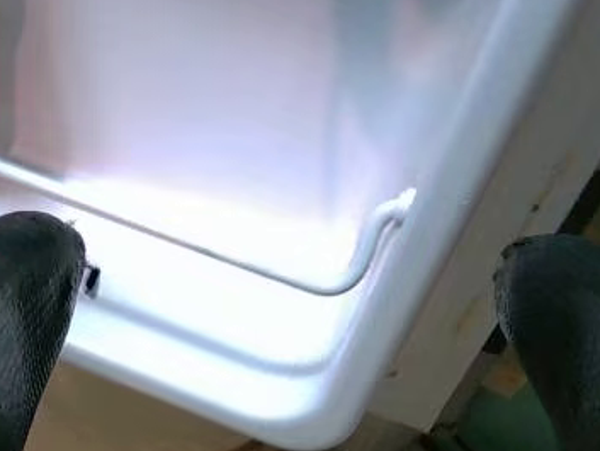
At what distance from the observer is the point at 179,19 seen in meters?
0.209

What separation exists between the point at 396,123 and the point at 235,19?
58 mm

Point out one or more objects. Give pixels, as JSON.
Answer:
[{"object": "thin wire rail", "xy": [204, 247]}]

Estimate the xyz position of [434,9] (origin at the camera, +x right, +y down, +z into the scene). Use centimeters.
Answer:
(3.7, -5.9, 18.8)

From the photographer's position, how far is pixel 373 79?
203 mm

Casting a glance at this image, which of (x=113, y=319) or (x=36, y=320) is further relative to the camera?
(x=113, y=319)

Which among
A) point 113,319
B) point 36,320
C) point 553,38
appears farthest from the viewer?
point 113,319

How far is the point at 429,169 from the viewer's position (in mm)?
167

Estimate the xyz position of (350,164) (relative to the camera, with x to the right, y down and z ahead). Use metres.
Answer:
(0.015, -0.019, 0.215)

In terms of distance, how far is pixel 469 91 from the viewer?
0.152 metres

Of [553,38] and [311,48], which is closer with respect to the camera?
[553,38]

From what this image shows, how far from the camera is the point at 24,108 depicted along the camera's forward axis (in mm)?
233

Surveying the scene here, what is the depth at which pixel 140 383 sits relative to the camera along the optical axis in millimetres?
195

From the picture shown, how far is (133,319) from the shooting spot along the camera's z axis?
20.2 centimetres

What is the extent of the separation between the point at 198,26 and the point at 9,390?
0.514 ft

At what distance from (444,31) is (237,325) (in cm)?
10.3

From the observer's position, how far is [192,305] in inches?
8.21

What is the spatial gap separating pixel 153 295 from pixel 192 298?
12 mm
